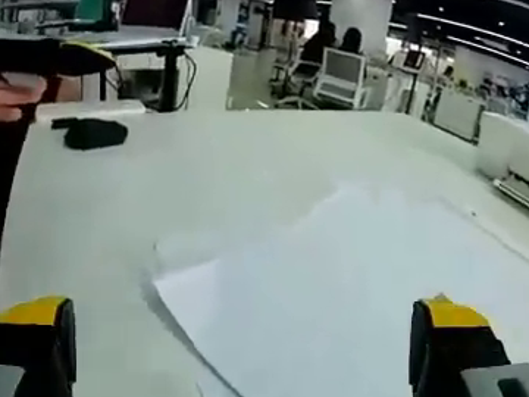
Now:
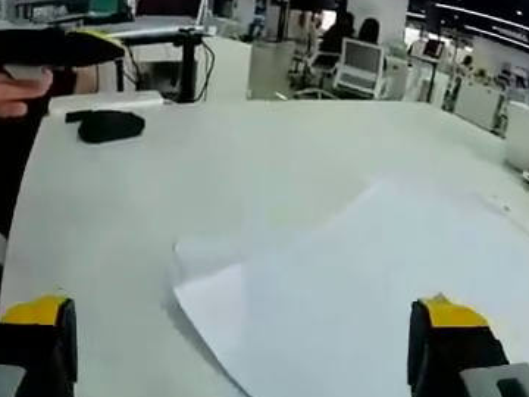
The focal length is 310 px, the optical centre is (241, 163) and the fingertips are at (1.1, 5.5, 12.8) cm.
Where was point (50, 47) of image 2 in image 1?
[45, 57]
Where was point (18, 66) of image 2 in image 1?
[15, 74]
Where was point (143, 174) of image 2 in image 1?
[126, 178]
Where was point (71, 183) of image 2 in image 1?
[58, 187]
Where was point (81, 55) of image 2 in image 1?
[74, 65]
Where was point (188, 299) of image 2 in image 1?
[168, 292]
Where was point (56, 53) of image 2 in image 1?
[51, 63]
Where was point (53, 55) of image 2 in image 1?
[48, 64]
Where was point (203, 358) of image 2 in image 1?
[181, 344]
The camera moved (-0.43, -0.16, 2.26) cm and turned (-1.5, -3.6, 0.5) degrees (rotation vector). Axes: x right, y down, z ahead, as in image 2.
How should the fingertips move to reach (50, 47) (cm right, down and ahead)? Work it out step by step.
In image 1: (45, 57)
Lens distortion: too large to triangulate
Depth by eye ≈ 17.5 cm
Right of the camera ≈ -13.3 cm
Down from the camera ≈ -8.1 cm
From the fingertips = (right, down, depth) - fingertips = (-13.3, -8.1, 17.5) - (1.1, 5.5, 12.8) = (-14.4, -13.6, 4.7) cm
Between the fingers? no
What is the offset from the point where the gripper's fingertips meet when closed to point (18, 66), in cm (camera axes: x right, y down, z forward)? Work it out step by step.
In image 1: (15, 74)
Lens distortion: too large to triangulate
Depth by eye ≈ 18.2 cm
Right of the camera ≈ -17.0 cm
Down from the camera ≈ -7.4 cm
From the fingertips = (right, down, depth) - fingertips = (-17.0, -7.4, 18.2) - (1.1, 5.5, 12.8) = (-18.1, -12.9, 5.4) cm
Between the fingers? no
